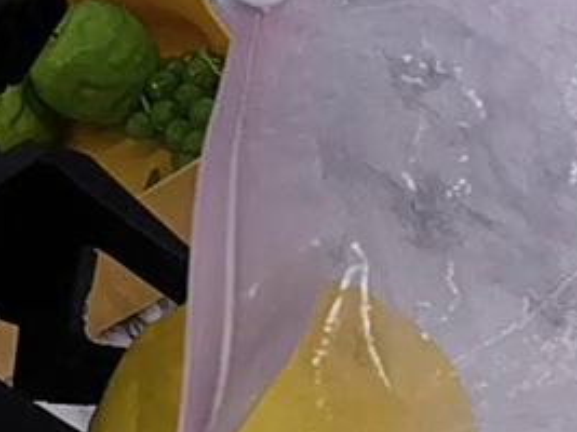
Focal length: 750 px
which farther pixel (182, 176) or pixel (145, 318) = Pixel (145, 318)
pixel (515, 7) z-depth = 43.2 cm
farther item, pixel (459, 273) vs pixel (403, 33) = Pixel (403, 33)
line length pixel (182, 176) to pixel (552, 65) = 24.3 cm
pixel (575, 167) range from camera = 40.1 cm
